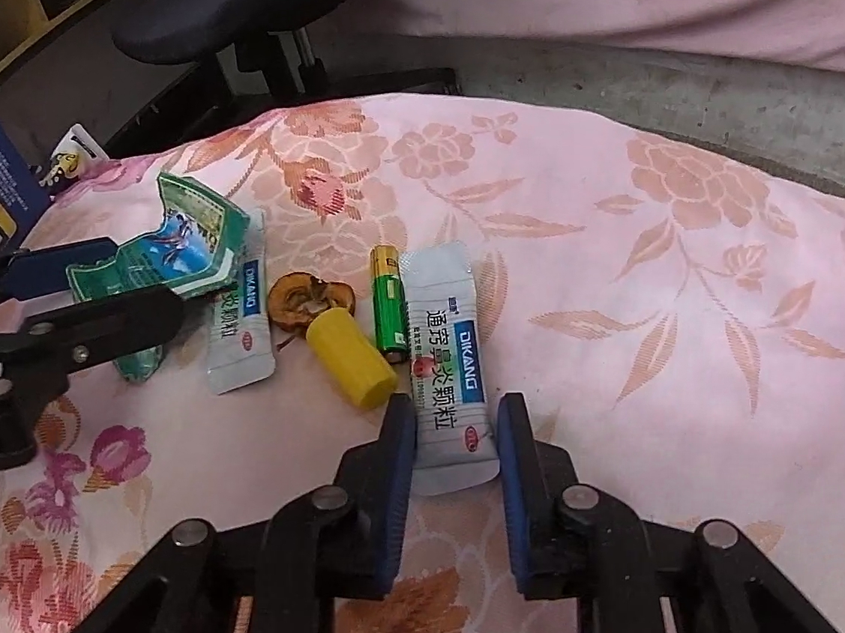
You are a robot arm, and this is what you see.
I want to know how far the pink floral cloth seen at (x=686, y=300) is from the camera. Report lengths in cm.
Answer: roughly 13.8 centimetres
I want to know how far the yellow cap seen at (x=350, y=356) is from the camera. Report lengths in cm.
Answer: roughly 13.1 centimetres
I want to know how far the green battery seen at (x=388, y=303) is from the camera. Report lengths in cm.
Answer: roughly 14.7 centimetres
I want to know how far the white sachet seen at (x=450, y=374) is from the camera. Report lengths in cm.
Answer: roughly 13.1 centimetres
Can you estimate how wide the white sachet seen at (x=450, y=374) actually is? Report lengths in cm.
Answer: roughly 2.1 centimetres
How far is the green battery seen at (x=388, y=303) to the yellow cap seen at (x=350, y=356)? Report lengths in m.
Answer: roughly 0.023 metres
